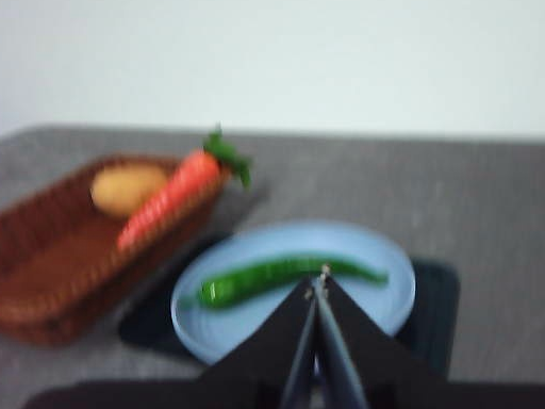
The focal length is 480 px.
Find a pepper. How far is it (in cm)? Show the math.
Pixel: (278, 275)
Edges: (197, 292), (364, 265)
Size in pixels = √((364 − 197)² + (292 − 265)²) = 169 px
Physical size ≈ 14.5 cm
Distance = focal length × physical size / size in pixels = 480 × 14.5 / 169 = 41.2 cm
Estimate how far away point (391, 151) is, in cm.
70.4
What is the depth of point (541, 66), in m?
0.647
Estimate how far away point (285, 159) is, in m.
0.716
